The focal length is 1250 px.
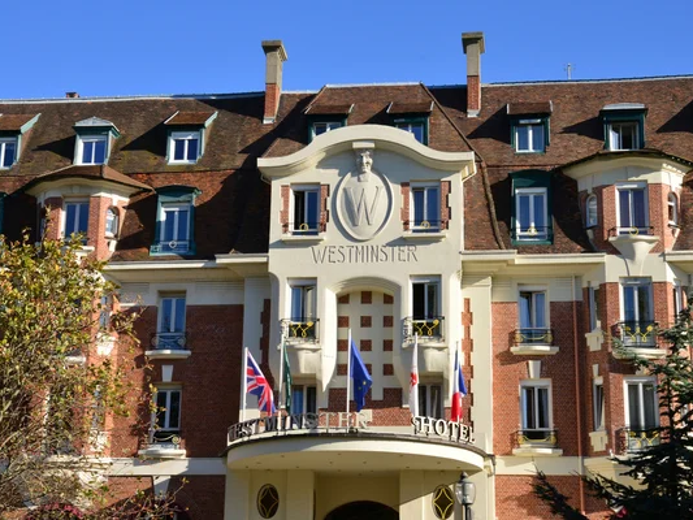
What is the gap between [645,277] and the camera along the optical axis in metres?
36.4

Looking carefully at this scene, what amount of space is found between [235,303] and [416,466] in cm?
776

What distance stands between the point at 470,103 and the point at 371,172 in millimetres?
6031

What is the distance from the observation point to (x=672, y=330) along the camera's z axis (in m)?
26.7

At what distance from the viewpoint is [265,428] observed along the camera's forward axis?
33939mm

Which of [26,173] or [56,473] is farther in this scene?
[26,173]

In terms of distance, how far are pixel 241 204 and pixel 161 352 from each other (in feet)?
17.6

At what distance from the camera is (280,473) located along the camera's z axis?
35751 millimetres

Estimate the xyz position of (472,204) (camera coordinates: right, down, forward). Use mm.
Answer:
(3808, -1669, 37873)

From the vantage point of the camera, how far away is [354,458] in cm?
3356

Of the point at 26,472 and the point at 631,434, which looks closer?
the point at 26,472

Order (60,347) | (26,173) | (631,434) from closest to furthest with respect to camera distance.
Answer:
(60,347) < (631,434) < (26,173)

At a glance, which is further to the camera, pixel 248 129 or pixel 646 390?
pixel 248 129

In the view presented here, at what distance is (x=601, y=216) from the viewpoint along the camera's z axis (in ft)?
122

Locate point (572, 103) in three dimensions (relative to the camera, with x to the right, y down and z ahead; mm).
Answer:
(7474, -5176, 41434)

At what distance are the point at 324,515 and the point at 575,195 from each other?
12.2m

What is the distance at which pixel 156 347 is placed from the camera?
1492 inches

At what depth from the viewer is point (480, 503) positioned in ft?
115

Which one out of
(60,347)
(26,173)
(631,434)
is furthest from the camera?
(26,173)

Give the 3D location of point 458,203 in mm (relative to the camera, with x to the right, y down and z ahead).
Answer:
(3290, -1664, 36905)

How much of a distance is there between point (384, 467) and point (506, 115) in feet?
41.6

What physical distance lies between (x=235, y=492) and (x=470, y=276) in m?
9.25

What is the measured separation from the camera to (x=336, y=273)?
36.6m
